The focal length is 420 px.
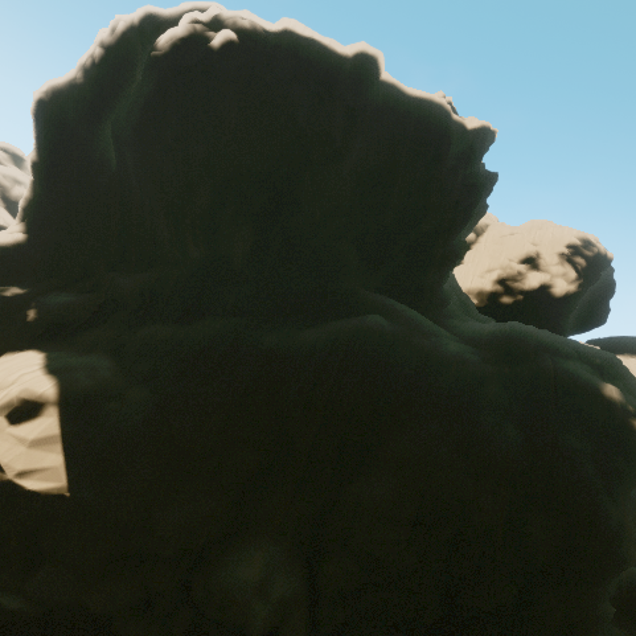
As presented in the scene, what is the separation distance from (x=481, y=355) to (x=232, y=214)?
19025 mm

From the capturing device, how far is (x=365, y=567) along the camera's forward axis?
19549mm

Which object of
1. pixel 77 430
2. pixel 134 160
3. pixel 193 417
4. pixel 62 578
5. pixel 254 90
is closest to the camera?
pixel 62 578

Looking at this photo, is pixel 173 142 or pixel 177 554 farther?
pixel 173 142

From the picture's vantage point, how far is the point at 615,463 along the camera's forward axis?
20.3 m

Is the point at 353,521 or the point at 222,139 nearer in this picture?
the point at 353,521

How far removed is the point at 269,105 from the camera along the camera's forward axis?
87.8 ft

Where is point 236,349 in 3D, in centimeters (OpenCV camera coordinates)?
(-523, 199, 2740)

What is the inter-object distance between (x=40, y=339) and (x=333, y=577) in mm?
21980

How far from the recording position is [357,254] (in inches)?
1276

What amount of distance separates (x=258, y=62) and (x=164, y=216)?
11980 millimetres

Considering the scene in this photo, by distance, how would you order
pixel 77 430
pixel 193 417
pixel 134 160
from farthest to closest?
pixel 134 160 → pixel 193 417 → pixel 77 430

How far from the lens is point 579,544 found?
731 inches

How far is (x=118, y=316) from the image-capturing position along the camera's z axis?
28.8 meters

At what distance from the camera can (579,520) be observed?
62.3ft

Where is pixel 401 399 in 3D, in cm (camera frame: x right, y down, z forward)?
(485, 471, 2453)

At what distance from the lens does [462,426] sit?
73.0 ft

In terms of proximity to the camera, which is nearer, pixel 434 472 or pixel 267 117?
pixel 434 472

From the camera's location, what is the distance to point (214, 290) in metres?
30.7

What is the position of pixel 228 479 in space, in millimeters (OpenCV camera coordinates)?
(-4715, 8479, 22742)

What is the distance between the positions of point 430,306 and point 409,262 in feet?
13.2

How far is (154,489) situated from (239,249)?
1666cm

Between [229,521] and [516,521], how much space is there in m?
13.8
